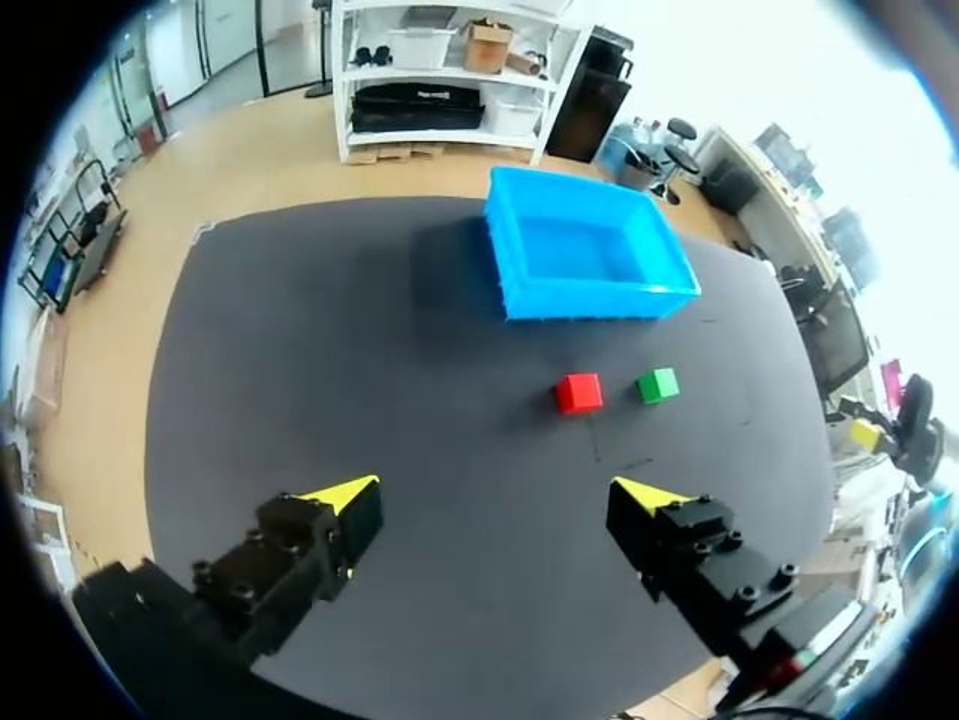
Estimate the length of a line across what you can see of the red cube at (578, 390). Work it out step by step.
True size ≈ 3.3 cm
Edge pixels: (576, 373), (581, 411)
Size in the image = √((581 - 576)² + (411 - 373)²) = 38 px
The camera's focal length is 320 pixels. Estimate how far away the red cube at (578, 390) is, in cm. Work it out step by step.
Depth = focal length · true size / size in the image = 320 · 3.3 / 38 = 27.8 cm
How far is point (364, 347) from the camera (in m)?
0.28
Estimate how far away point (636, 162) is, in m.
1.51
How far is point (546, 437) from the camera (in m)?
0.28
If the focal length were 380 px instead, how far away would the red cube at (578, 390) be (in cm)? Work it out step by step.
Depth = focal length · true size / size in the image = 380 · 3.3 / 38 = 33.0 cm
